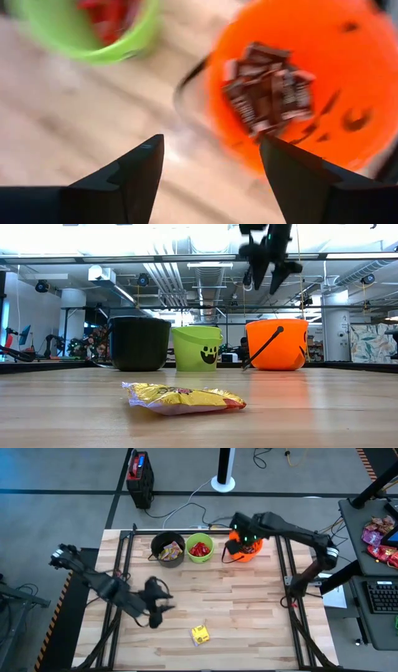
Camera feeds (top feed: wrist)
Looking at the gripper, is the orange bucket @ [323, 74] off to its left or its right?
right
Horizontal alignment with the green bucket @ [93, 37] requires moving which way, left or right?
left
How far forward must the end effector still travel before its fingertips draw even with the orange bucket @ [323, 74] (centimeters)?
approx. 17.0 centimeters
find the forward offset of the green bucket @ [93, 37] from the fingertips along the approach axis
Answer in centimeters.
approx. 22.2 centimeters
